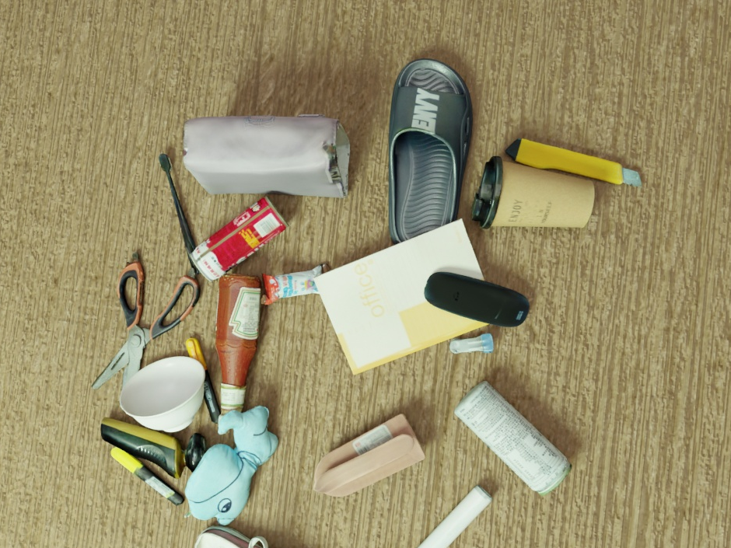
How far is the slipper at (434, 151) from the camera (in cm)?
93.0
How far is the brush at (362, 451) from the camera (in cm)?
91.4
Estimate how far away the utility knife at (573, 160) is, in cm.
92.8
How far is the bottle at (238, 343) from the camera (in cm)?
96.4
